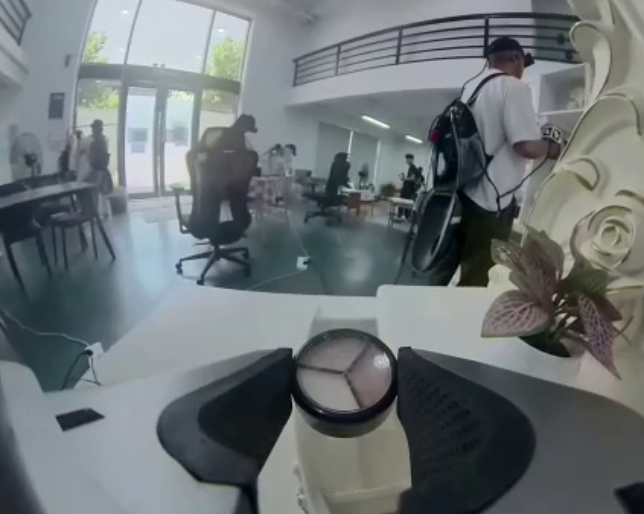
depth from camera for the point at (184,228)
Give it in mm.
1684 mm.
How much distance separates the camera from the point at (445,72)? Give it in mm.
2611 mm.
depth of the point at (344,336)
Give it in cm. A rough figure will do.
10 cm.
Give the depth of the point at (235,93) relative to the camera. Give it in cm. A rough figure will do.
443 cm.
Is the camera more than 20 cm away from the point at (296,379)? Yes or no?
No.
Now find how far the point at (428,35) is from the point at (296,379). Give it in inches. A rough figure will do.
192 in.
